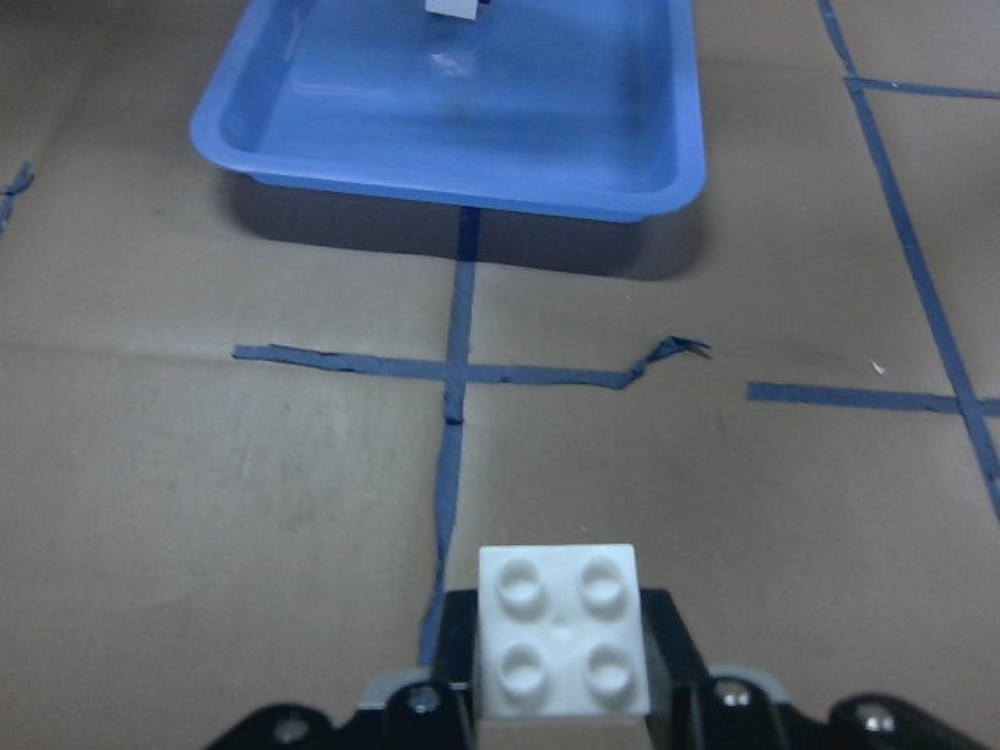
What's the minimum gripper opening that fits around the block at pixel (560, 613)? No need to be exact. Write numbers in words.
Three centimetres
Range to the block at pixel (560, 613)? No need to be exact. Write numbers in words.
Fourteen centimetres
